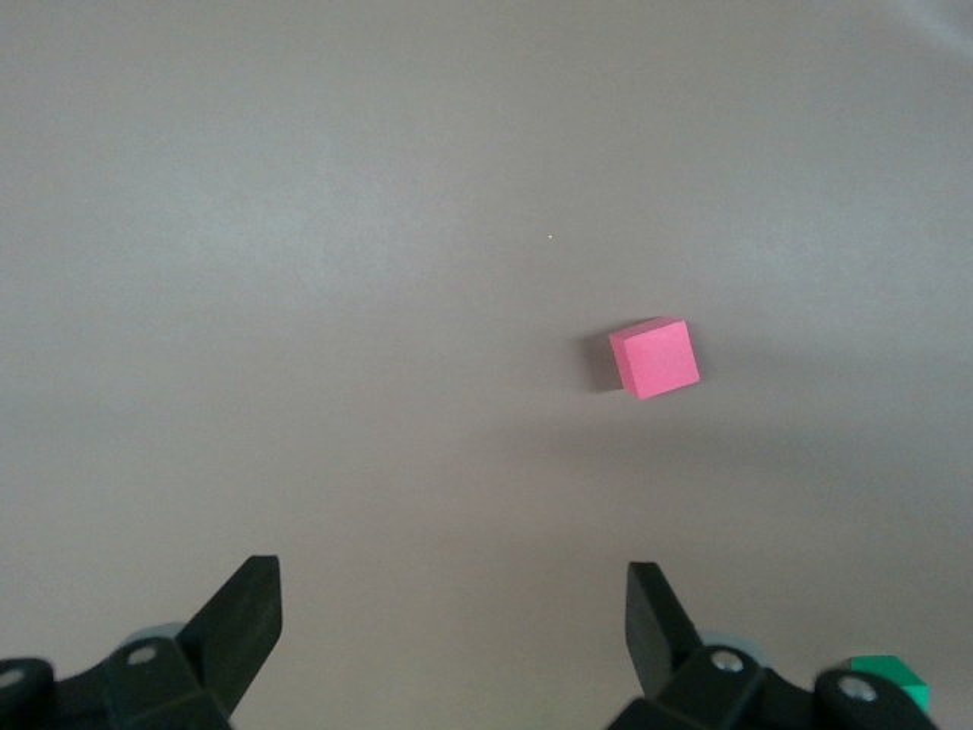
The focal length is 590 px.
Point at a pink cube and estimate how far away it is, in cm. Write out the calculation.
Position in the image: (654, 350)
Endpoints: (645, 323), (666, 391)
Size in the image = √((666 − 645)² + (391 − 323)²) = 71 px
Physical size ≈ 6.6 cm
Depth = focal length × physical size ÷ size in the image = 590 × 6.6 ÷ 71 = 54.8 cm
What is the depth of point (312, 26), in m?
0.55
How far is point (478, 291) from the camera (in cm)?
59.0
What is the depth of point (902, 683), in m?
0.62
